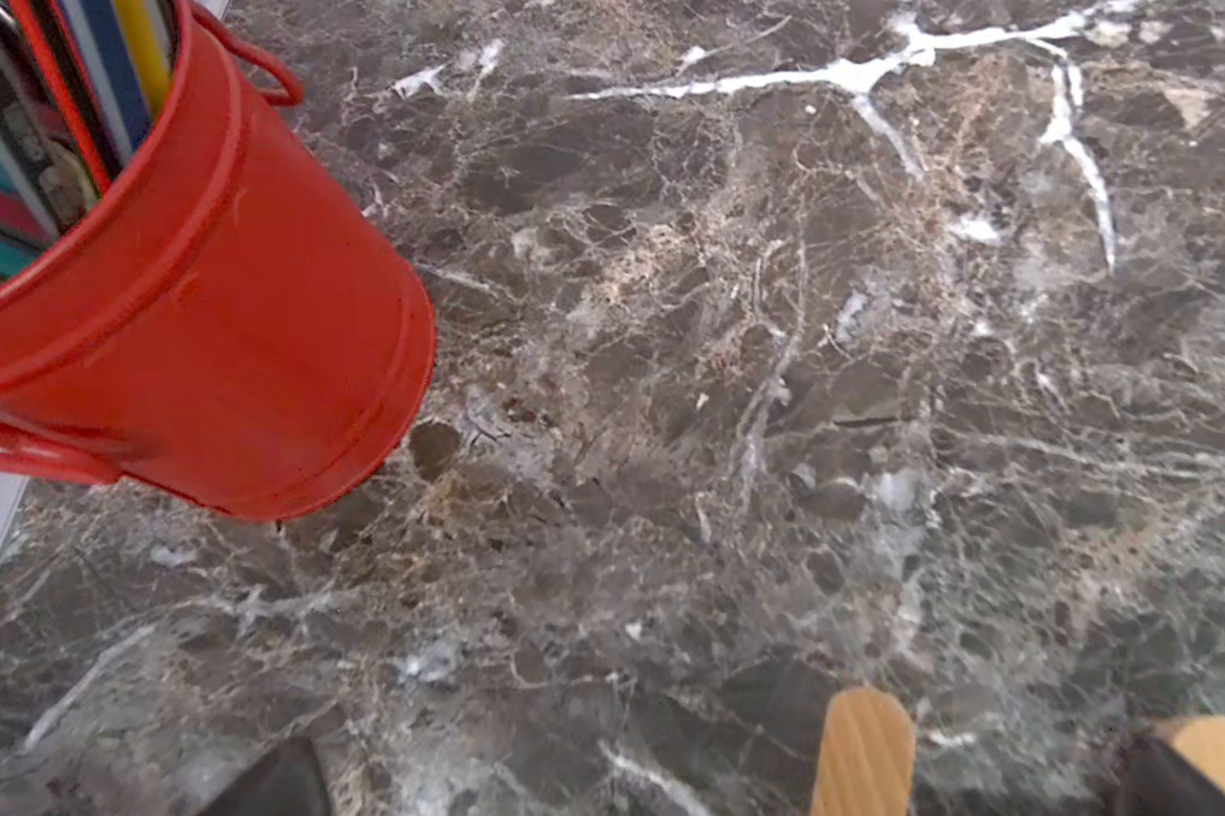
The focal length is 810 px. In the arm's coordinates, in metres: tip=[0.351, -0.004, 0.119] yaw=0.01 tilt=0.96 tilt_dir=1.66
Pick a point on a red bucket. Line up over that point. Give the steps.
Red bucket: pixel (186, 325)
Spot straight below the gripper: (768, 774)
Gap right in the picture ≈ -0.113 m
Gap up in the picture ≈ 0.077 m
Picture right, in the arm's axes = (cos(yaw), sin(yaw)) = (cos(0.01), sin(0.01)) = (1.000, 0.010)
Picture up, in the arm's axes = (-sin(yaw), cos(yaw)) = (-0.010, 1.000)
Move = gap right * picture right + gap up * picture up = -0.113 * (1.000, 0.010) + 0.077 * (-0.010, 1.000) = (-0.114, 0.076) m
New position = tip + move = (0.351, -0.004) + (-0.114, 0.076) = (0.237, 0.072) m
Length of the move = sqrt((-0.114)^2 + 0.076^2) = 0.137 m
Lined up before the move (within 0.02 m)? 0.137 >= 0.02, so no
